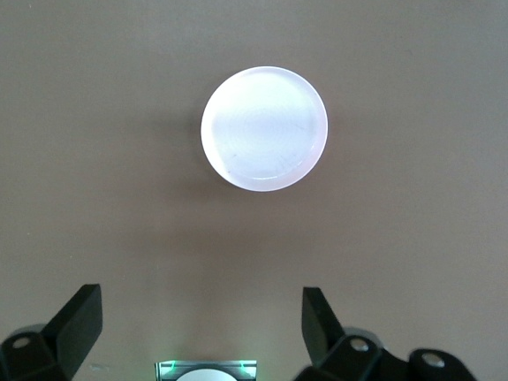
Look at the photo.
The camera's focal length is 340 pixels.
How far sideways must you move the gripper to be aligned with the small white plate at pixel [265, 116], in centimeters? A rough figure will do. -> Right: 7 cm.
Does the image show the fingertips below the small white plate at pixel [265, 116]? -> Yes.
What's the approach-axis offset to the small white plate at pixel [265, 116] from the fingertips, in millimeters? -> 359 mm.
